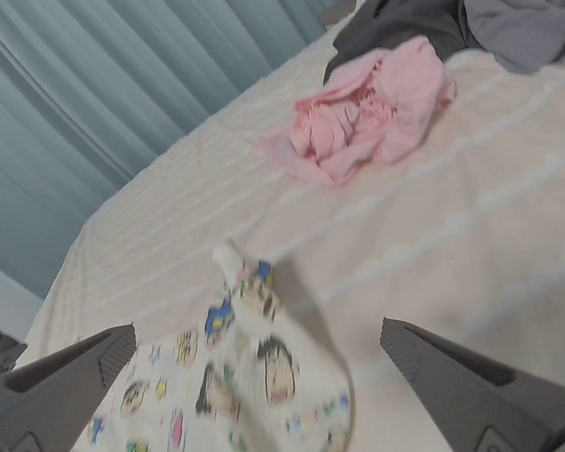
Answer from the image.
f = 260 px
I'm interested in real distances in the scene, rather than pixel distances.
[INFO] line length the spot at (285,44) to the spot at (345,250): 124.2 cm
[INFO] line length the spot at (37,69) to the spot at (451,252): 167.3 cm
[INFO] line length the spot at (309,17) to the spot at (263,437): 152.3 cm
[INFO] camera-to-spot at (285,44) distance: 110.6 cm
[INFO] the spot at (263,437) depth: 17.6 cm
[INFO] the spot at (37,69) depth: 82.3 cm
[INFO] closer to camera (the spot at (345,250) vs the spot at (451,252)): the spot at (451,252)
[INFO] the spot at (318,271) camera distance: 25.4 cm
